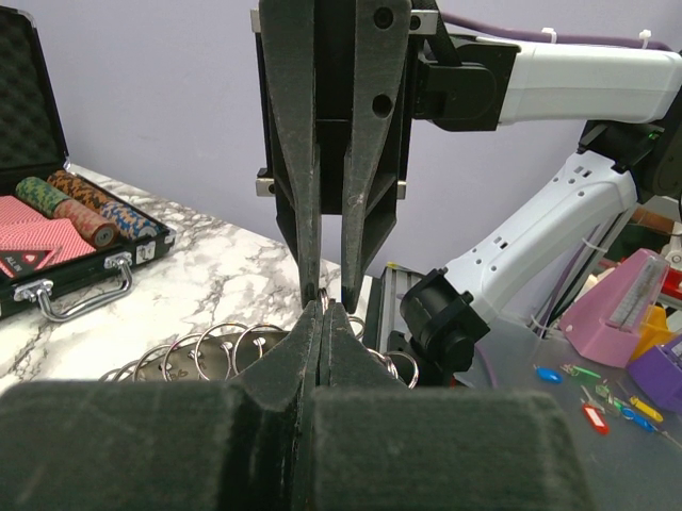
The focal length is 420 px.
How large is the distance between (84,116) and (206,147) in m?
0.225

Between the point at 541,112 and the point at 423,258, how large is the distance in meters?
0.465

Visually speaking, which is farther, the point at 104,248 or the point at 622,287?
the point at 622,287

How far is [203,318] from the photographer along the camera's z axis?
1.627 feet

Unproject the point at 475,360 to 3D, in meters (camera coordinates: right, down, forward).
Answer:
(0.195, 0.148, 0.617)

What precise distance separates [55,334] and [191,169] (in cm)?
41.0

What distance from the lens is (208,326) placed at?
488 millimetres

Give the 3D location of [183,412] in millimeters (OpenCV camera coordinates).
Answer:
(-12, 12, 32)

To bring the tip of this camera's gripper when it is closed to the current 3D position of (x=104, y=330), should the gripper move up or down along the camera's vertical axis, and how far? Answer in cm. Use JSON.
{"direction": "down", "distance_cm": 5.4}

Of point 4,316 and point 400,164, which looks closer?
point 400,164

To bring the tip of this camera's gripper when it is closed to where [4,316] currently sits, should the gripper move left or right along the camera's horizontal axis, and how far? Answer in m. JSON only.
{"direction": "left", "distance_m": 0.316}

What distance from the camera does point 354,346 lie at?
101mm

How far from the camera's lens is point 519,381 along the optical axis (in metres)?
0.604

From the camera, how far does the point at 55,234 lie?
1.590 ft

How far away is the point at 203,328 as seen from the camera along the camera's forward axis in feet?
1.587

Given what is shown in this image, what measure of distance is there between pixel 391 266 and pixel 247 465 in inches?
29.21

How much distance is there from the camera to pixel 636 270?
66.8 cm

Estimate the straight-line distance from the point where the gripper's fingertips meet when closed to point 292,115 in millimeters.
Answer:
78

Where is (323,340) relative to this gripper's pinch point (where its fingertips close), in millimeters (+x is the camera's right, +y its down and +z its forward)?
(1, 1, -43)

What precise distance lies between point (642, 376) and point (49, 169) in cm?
99.6

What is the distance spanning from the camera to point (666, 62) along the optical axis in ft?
1.082

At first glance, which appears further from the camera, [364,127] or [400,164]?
[400,164]

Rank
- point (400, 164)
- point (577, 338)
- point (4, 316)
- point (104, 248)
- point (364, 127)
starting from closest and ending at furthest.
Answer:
point (364, 127), point (400, 164), point (4, 316), point (104, 248), point (577, 338)

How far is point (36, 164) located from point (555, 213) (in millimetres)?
674

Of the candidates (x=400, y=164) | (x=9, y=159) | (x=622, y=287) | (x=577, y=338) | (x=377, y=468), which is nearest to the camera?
(x=377, y=468)

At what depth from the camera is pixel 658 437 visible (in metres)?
0.598

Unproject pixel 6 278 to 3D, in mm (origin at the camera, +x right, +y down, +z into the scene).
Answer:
(-337, 18, 412)
